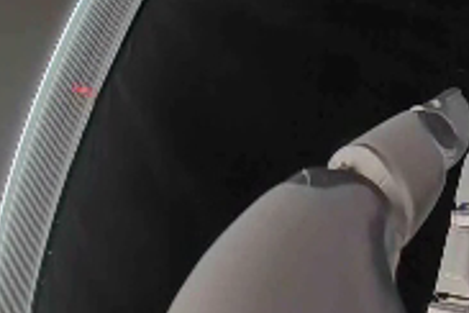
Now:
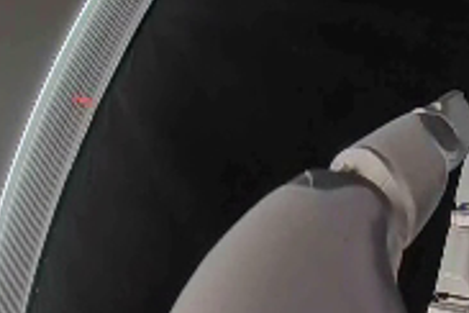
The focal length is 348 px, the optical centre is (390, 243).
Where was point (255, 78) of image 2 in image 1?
[255, 56]
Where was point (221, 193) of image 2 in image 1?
[225, 172]
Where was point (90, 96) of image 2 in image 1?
[90, 86]
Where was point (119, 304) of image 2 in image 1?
[125, 289]
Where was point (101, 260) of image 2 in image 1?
[106, 247]
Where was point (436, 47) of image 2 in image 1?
[437, 17]
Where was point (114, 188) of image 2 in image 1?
[116, 175]
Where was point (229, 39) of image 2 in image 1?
[228, 20]
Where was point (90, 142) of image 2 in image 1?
[92, 131]
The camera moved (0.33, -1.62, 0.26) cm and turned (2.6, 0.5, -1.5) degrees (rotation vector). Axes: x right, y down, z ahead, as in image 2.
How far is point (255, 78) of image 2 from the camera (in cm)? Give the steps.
Match in image 1: (255, 56)
Lens distortion: too large to triangulate
Estimated depth ≈ 79.5 cm
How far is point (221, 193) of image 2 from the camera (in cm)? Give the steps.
Match in image 1: (225, 172)
Lens distortion: too large to triangulate
Estimated depth ≈ 75.7 cm
